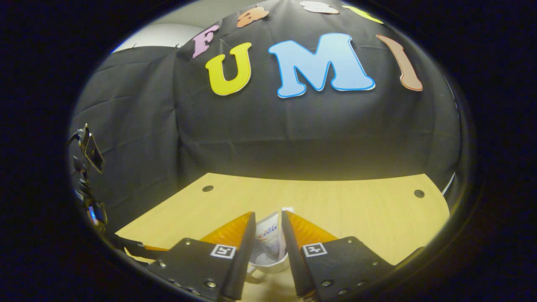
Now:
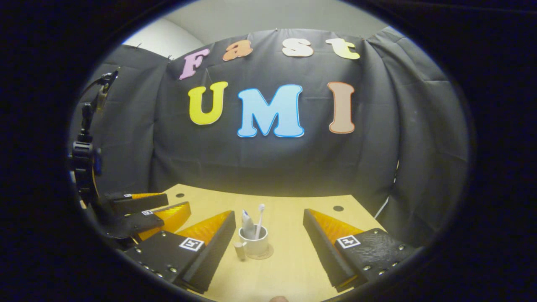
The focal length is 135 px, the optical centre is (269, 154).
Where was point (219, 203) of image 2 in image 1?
[261, 195]
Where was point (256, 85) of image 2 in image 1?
[288, 38]
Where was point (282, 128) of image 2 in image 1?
[342, 79]
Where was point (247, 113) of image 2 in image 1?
[286, 67]
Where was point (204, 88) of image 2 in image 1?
[222, 55]
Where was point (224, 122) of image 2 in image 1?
[256, 85]
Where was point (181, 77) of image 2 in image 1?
[194, 55]
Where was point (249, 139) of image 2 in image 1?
[297, 99]
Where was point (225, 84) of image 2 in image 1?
[248, 44]
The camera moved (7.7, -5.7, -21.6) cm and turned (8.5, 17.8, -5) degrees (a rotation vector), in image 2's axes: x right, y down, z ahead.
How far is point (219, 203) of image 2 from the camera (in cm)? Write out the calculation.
Match in image 1: (261, 195)
Lens distortion: too large to triangulate
Depth ~ 59.4 cm
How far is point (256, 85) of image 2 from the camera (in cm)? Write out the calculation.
Match in image 1: (288, 38)
Lens distortion: too large to triangulate
Depth ~ 64.3 cm
